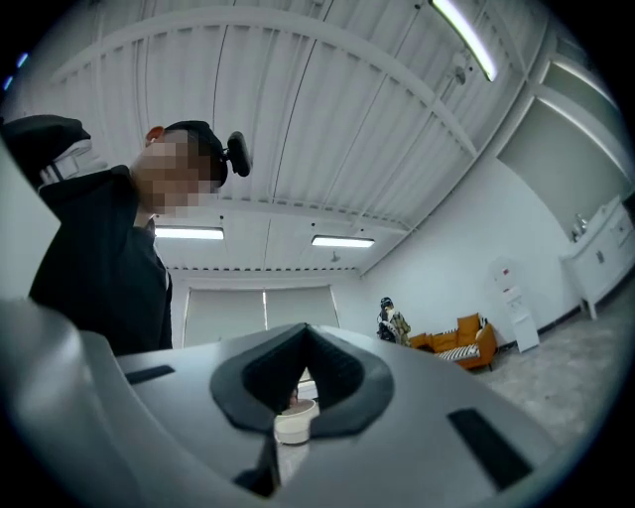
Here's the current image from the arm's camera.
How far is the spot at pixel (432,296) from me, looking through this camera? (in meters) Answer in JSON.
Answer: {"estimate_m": 2.38}
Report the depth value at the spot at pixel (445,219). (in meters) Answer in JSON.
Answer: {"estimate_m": 2.19}
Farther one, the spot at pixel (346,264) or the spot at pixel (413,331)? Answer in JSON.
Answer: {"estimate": "spot at pixel (346,264)"}
